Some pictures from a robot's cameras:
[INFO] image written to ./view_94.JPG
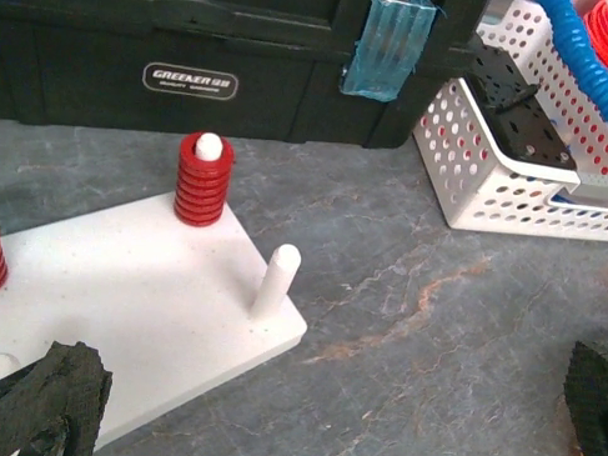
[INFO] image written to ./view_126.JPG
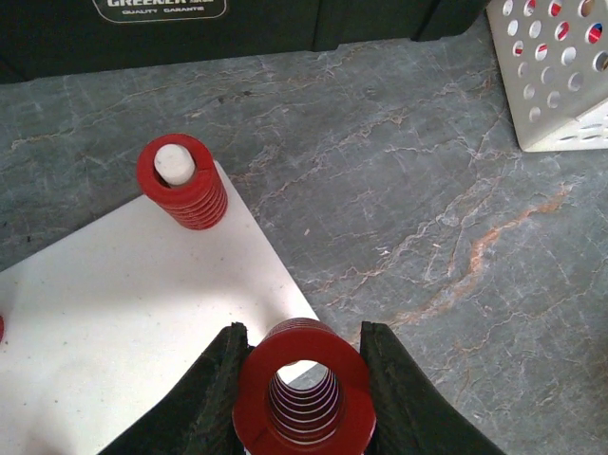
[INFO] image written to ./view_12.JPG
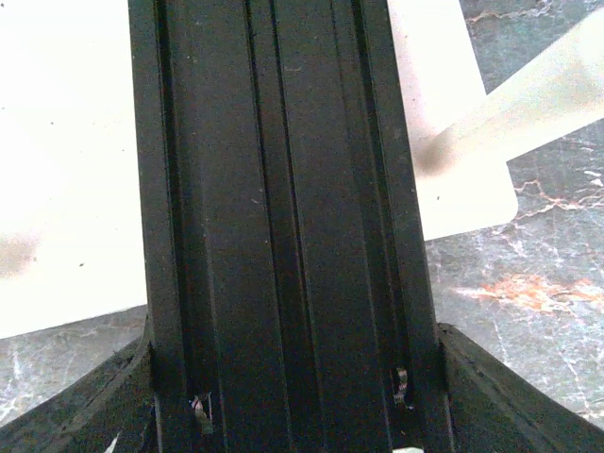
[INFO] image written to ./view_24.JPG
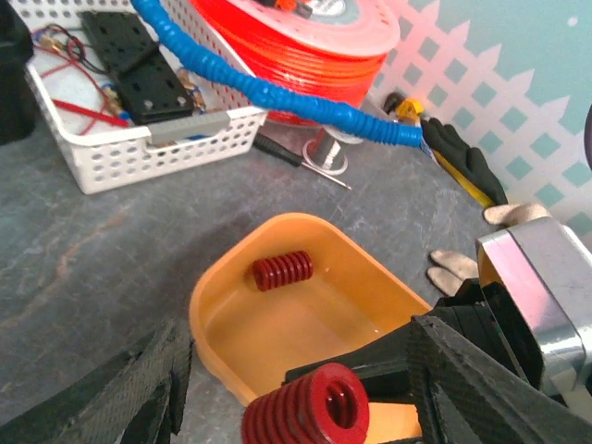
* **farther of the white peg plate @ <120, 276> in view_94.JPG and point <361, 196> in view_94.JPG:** Point <361, 196> in view_94.JPG.
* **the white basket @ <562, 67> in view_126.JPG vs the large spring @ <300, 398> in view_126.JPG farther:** The white basket.
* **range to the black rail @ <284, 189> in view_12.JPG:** 3 inches.
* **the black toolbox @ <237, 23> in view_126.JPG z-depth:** 8 inches.
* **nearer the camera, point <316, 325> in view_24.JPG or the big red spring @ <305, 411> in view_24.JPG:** The big red spring @ <305, 411> in view_24.JPG.
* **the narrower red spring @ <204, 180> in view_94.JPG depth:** 11 inches.
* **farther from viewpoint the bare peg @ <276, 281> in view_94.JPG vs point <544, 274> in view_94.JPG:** Point <544, 274> in view_94.JPG.
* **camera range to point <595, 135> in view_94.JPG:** 18 inches.
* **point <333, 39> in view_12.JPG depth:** 3 inches.
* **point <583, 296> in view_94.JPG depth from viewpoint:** 14 inches.
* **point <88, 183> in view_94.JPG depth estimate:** 13 inches.
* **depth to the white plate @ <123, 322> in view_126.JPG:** 7 inches.
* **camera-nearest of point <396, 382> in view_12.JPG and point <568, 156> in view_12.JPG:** Point <396, 382> in view_12.JPG.
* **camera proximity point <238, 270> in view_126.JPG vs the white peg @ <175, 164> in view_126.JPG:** The white peg @ <175, 164> in view_126.JPG.
